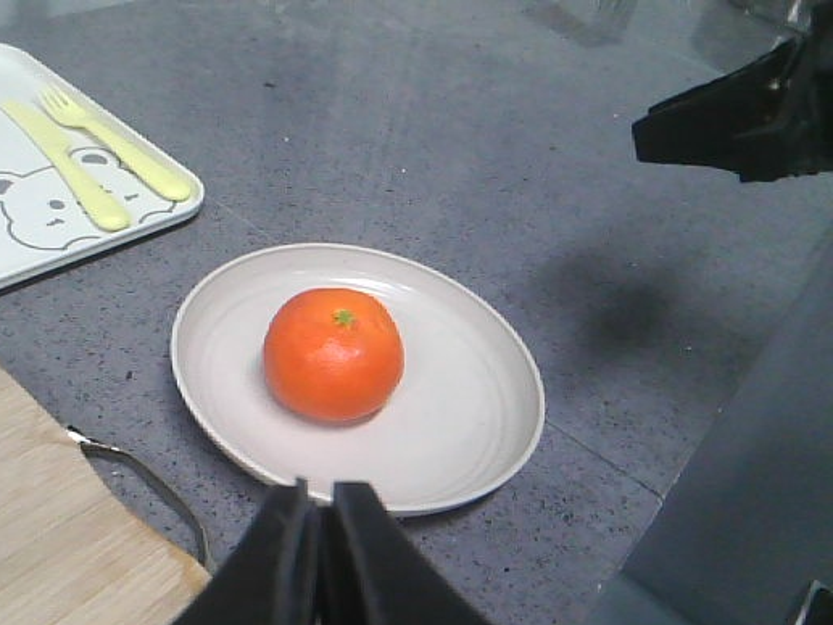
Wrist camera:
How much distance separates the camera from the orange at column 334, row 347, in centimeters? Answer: 38.2 cm
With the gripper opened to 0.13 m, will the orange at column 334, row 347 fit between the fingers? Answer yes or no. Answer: yes
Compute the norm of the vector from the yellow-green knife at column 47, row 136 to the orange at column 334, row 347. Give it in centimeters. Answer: 30.3 cm
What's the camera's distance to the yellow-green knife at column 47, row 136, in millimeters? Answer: 556 mm
